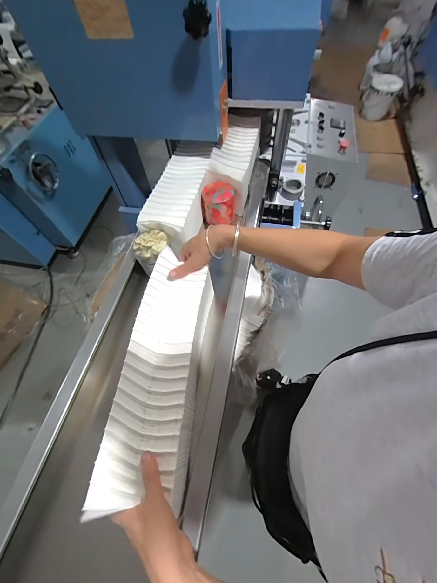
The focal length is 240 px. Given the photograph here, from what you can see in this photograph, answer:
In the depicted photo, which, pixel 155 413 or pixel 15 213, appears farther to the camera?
pixel 15 213

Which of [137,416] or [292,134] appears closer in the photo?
[137,416]

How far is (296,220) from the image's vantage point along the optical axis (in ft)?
3.023

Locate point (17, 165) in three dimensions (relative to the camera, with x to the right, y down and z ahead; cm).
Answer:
(-97.2, -60.8, 117.6)

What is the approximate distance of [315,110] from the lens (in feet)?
3.990

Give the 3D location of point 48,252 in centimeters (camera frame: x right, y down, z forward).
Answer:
(-112.9, -25.7, 161.6)

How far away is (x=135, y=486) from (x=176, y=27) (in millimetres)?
726

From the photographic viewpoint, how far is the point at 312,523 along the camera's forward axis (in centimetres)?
21.1

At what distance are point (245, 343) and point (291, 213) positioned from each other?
526mm

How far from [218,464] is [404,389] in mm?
1247

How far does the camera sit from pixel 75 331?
1642 millimetres

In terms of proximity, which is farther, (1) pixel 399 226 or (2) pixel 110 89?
(1) pixel 399 226

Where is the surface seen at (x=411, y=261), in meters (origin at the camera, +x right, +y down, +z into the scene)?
(0.197, -0.031, 0.248)

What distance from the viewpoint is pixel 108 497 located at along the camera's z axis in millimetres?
316

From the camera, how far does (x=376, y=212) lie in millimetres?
1765

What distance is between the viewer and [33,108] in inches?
52.25

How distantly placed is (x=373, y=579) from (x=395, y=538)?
3.3 centimetres

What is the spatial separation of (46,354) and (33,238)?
0.724m

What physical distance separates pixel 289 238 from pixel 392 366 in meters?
0.258

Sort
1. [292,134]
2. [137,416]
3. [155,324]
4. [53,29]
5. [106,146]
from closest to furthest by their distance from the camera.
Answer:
[137,416]
[155,324]
[53,29]
[106,146]
[292,134]

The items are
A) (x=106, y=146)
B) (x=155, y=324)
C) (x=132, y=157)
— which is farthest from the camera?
(x=132, y=157)

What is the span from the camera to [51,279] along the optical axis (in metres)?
1.737

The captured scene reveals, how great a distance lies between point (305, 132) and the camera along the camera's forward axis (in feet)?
3.744
